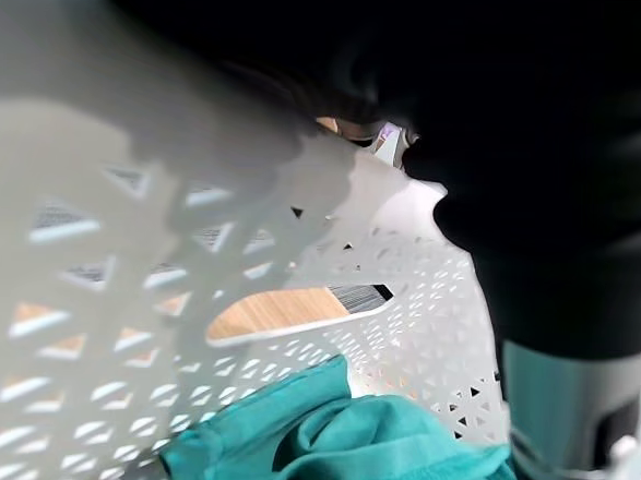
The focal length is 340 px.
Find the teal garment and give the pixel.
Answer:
(347, 452)

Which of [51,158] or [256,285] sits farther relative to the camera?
[256,285]

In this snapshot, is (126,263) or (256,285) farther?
(256,285)

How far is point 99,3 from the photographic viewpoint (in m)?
0.049

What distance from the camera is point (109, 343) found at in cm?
7.3

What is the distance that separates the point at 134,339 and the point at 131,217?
31 mm

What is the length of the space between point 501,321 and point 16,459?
11.4cm

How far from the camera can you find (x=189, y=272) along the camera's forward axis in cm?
7.6

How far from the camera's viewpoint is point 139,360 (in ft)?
0.271

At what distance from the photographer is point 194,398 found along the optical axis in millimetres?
111

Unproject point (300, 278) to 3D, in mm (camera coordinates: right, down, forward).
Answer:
(-6, 12, 103)

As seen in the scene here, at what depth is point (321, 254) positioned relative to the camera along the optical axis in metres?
0.101

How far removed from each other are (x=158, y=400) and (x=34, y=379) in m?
0.040

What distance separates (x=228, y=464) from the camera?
118mm

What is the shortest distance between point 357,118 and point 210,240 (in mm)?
42

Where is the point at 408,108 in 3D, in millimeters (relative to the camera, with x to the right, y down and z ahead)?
(16, -23, 62)

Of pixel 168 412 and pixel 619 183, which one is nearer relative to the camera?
pixel 619 183

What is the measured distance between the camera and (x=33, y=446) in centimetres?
7.8
